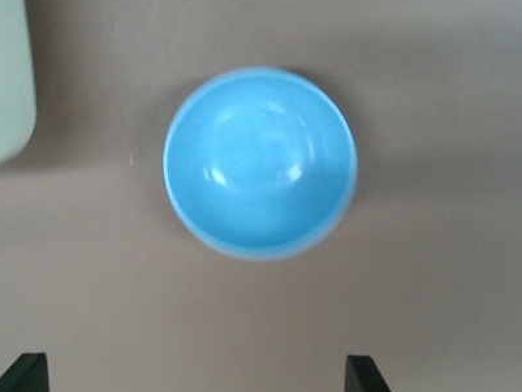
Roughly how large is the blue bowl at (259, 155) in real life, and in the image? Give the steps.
Real size: about 13.6 cm
Edges: (163, 164), (356, 164)
Size in the image = 356 - 163 = 193 px
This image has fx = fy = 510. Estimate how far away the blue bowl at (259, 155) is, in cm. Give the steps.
Distance from the camera = focal length * real size / size in the image = 510 * 13.6 / 193 = 35.9 cm
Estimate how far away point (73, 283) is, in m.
0.445
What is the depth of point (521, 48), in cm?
37.4
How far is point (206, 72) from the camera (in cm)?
39.0
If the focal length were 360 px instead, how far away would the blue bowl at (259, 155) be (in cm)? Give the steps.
Distance from the camera = focal length * real size / size in the image = 360 * 13.6 / 193 = 25.4 cm
